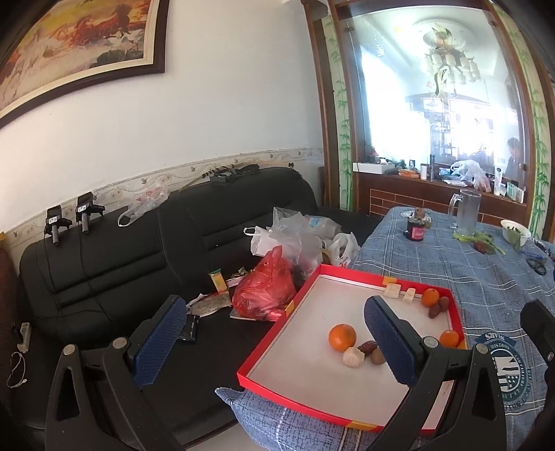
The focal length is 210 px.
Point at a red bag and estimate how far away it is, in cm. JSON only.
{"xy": [263, 295], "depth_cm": 68.5}
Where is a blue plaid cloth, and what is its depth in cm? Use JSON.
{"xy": [440, 256], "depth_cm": 42.3}
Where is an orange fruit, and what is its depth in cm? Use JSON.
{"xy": [342, 337], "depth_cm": 21.8}
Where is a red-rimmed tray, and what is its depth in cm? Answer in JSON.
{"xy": [293, 368], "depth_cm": 21.3}
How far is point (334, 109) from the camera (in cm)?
140.7
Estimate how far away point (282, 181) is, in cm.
130.6
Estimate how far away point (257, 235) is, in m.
1.044
